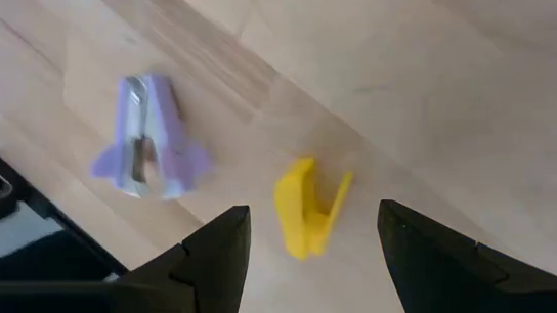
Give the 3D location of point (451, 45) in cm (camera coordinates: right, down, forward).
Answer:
(5.1, -3.3, 9.7)

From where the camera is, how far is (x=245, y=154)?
147 millimetres

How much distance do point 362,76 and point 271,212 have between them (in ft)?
0.246

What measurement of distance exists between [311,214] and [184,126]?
0.070m

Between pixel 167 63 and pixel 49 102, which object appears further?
pixel 49 102

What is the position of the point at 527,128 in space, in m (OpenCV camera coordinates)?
(0.074, -0.008, 0.097)

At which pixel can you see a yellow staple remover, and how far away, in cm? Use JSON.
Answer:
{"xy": [305, 209], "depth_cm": 12.5}

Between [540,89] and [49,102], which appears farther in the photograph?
[49,102]

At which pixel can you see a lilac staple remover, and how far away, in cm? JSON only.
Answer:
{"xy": [148, 135], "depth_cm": 14.2}

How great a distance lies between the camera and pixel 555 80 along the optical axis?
90 mm

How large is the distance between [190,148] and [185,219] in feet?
0.175

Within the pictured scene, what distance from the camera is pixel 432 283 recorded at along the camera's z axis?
0.074 meters

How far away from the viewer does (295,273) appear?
0.165 m

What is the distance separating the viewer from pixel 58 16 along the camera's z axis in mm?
158

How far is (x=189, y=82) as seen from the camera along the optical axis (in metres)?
0.142

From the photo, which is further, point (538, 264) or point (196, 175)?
point (196, 175)

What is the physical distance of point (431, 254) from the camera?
0.243 ft

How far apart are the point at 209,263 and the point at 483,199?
3.76 inches

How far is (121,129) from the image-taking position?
148mm
